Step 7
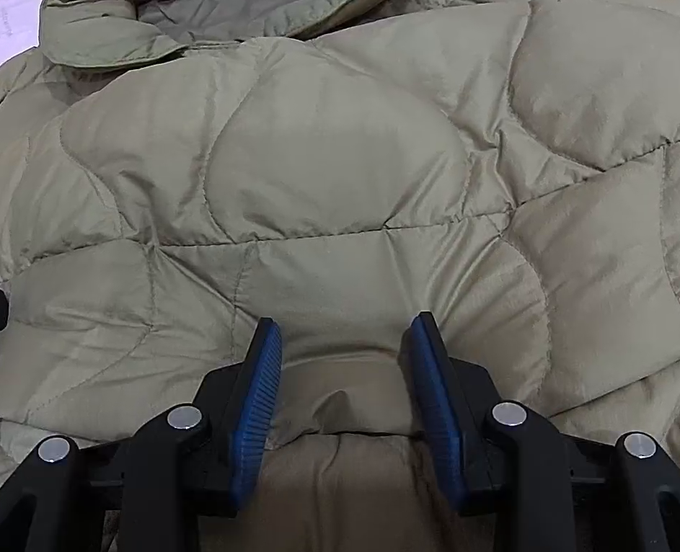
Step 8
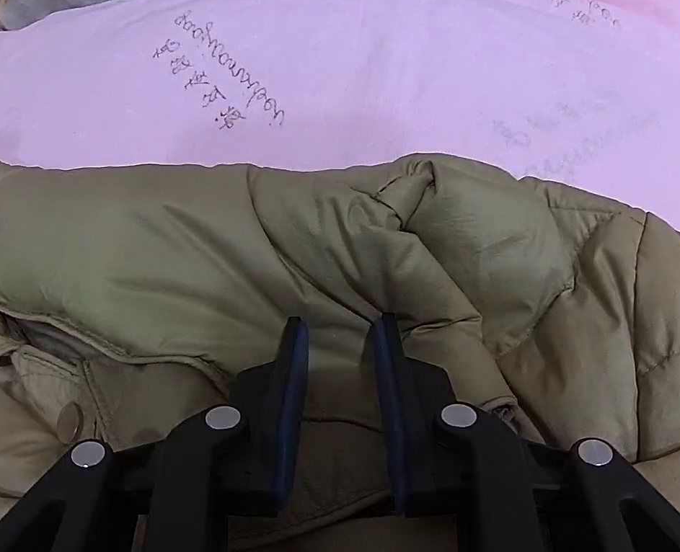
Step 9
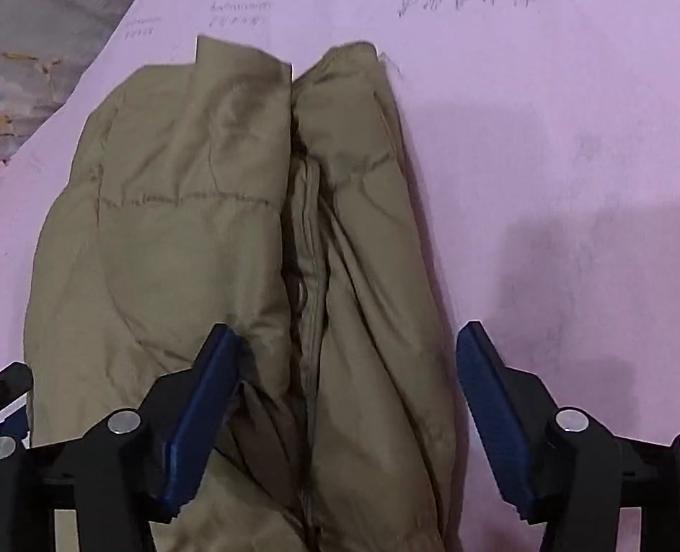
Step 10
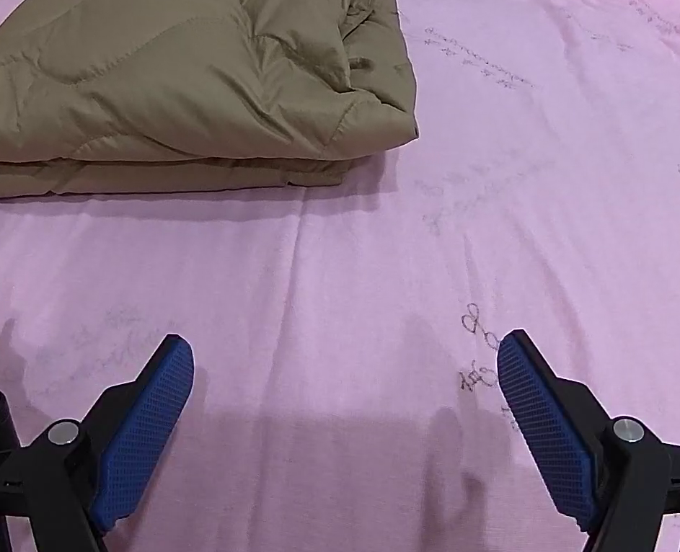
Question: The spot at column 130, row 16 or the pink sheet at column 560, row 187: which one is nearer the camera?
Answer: the spot at column 130, row 16

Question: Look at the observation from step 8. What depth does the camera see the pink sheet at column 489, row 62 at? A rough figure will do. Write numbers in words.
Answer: seventeen centimetres

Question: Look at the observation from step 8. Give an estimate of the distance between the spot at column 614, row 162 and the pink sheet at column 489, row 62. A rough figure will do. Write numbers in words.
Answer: seven centimetres

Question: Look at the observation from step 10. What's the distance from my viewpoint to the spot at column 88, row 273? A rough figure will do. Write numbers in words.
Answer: seventeen centimetres

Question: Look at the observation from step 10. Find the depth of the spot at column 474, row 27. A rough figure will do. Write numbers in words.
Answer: thirty-five centimetres

